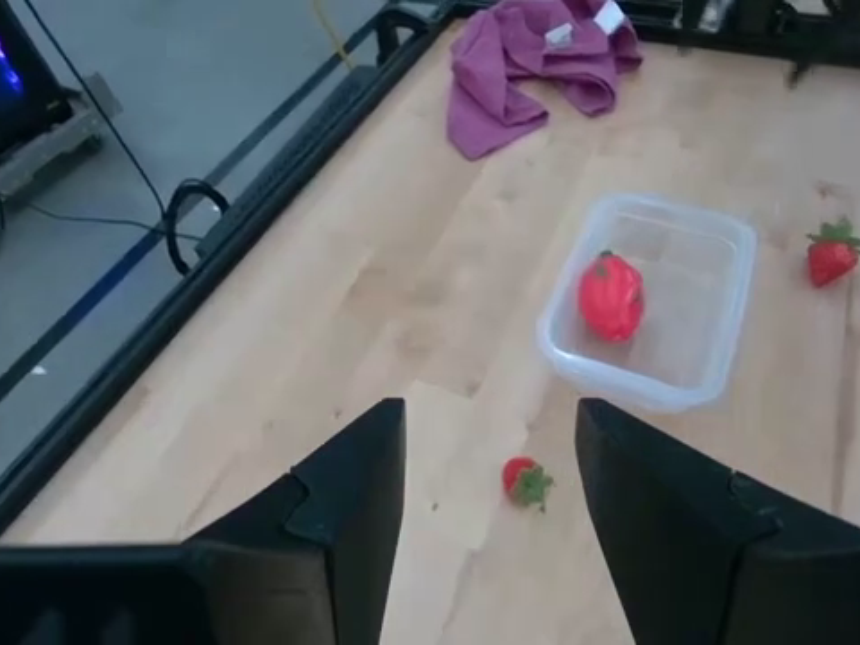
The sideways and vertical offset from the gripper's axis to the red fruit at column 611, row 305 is 10.6 cm right and 6.8 cm down.
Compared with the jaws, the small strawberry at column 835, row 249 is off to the right.
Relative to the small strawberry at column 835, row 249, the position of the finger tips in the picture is lower.
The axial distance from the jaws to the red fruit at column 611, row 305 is 28.8 cm.
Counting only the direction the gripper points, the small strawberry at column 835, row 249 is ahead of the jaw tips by 33.3 cm.
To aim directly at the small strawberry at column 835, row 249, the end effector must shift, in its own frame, down.
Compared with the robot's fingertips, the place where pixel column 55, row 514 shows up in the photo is lower.
